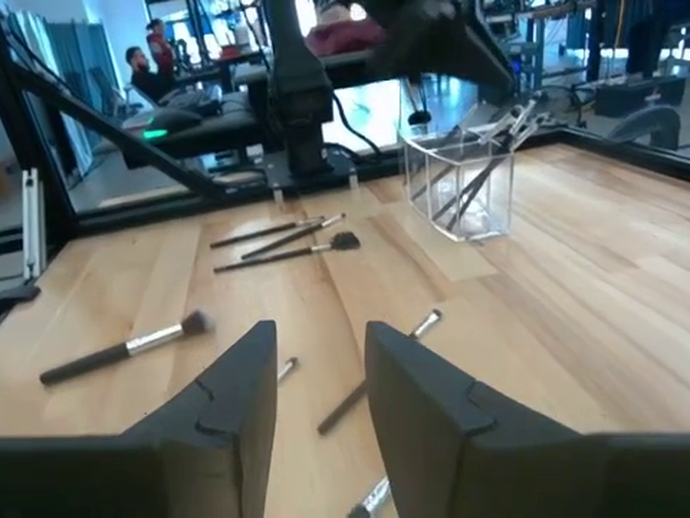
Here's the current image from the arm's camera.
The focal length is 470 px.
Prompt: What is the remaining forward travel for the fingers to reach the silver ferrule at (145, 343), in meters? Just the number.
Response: 0.235

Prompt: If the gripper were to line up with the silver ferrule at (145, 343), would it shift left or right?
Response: left

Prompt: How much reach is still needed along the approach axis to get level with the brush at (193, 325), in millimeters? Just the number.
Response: 246

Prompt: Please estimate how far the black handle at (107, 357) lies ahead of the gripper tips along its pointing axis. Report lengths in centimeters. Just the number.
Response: 22.1

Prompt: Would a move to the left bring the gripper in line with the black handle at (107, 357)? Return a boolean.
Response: true

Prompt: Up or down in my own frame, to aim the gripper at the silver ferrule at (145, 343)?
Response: down

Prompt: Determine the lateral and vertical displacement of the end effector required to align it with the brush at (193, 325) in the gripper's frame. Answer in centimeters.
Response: left by 8.3, then down by 12.8

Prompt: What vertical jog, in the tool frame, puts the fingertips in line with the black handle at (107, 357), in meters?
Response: down by 0.143

